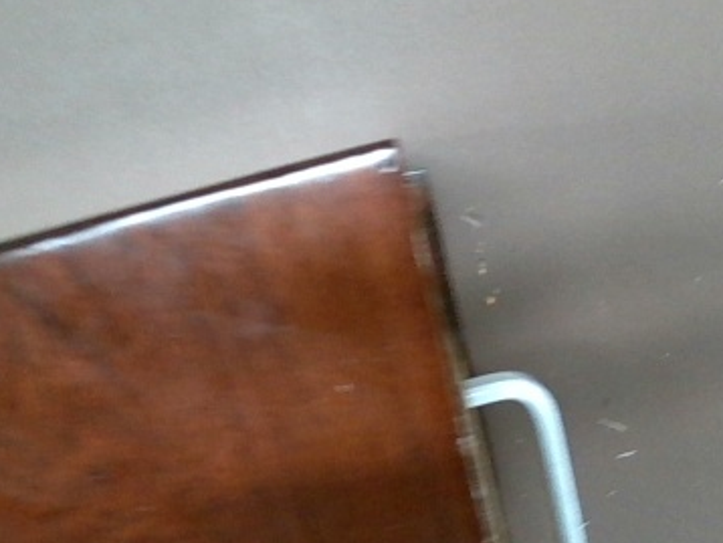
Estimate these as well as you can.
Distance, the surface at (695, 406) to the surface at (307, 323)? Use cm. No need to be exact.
31 cm.
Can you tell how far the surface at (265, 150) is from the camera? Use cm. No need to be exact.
42 cm.
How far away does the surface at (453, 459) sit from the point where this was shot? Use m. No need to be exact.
0.23 m.
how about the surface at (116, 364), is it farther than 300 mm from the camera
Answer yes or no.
No.
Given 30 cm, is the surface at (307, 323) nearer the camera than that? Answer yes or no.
Yes.
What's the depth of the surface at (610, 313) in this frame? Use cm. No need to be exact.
43 cm.
